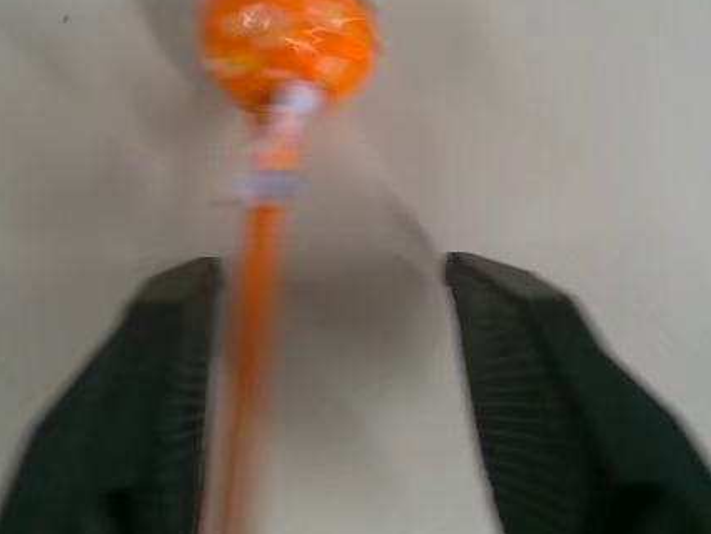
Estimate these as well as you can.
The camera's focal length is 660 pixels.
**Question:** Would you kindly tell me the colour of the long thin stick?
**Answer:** The stick is orange.

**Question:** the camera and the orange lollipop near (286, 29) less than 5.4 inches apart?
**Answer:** yes

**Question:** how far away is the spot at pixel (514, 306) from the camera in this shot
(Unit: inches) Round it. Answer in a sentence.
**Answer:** The depth is 3 inches.

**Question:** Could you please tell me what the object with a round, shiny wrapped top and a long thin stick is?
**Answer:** A lollipop

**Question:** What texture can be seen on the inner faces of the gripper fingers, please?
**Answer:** Parallel ridges

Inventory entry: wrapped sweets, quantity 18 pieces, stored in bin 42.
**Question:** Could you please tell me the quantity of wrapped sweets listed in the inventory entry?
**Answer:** The listed quantity is 18 pieces.

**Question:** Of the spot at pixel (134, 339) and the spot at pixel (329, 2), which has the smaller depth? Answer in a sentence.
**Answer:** The closer one is the spot at pixel (134, 339).

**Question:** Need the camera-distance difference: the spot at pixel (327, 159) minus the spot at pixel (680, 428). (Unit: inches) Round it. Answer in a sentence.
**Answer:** Depth difference is 2 inches.

